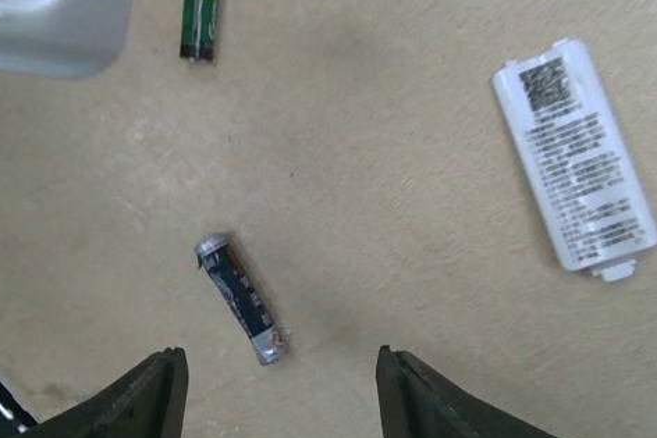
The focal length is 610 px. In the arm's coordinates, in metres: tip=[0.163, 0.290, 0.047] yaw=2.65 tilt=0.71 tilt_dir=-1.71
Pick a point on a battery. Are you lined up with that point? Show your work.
Battery: pixel (219, 260)
Going straight down, the gripper lands at: (318, 309)
Offset right in the picture ~ -0.029 m
Offset up in the picture ~ 0.015 m
Picture right, in the arm's axes = (cos(yaw), sin(yaw)) = (cos(2.65), sin(2.65)) = (-0.882, 0.472)
Picture up, in the arm's axes = (-sin(yaw), cos(yaw)) = (-0.472, -0.882)
Move = offset right * picture right + offset up * picture up = -0.029 * (-0.882, 0.472) + 0.015 * (-0.472, -0.882) = (0.018, -0.027) m
Target = tip + move = (0.163, 0.290) + (0.018, -0.027) = (0.181, 0.263) m
Distance to move = sqrt(0.018**2 + (-0.027)**2) = 0.032 m
Lined up (within 0.02 m)? 0.032 >= 0.02, so no
